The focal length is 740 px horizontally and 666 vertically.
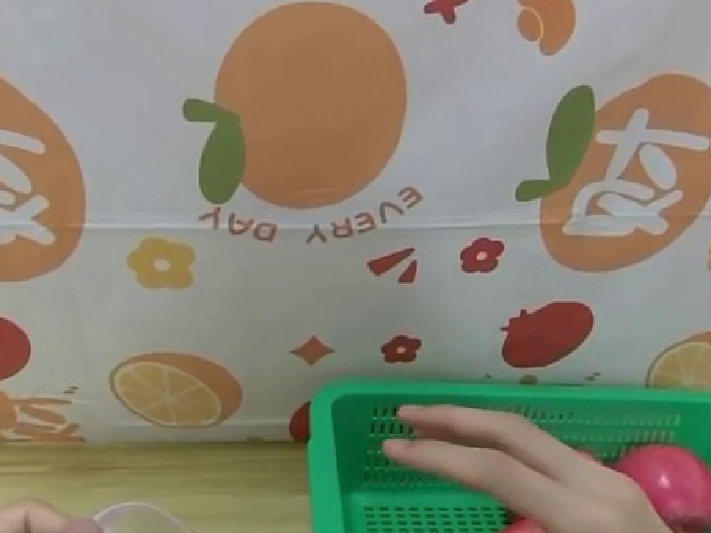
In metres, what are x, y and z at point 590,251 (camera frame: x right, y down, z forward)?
(0.167, -0.011, 0.536)

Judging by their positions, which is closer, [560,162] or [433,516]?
[560,162]

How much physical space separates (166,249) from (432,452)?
0.252 metres

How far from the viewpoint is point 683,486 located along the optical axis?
545mm

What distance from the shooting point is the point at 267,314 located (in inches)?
20.32

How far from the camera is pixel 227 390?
1.849ft

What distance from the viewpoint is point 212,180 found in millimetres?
438

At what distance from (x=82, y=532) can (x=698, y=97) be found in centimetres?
44.1

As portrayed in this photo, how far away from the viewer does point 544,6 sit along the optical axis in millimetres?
412

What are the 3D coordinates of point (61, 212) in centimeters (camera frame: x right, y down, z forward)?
(-17.5, -3.5, 43.8)

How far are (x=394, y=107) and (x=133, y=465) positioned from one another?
1.223ft

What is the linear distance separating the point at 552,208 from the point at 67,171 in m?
0.307

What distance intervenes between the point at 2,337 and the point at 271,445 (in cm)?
23.6

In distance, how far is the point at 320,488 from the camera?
45.0 cm

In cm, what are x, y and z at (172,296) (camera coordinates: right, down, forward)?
(-12.3, 2.3, 49.3)

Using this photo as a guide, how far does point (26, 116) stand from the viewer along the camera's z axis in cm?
40.2

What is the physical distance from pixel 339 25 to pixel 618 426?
41.9 cm

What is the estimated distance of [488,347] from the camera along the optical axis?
0.579 meters

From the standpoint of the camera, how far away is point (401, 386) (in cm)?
58.6

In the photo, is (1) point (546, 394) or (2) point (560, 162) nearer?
(2) point (560, 162)
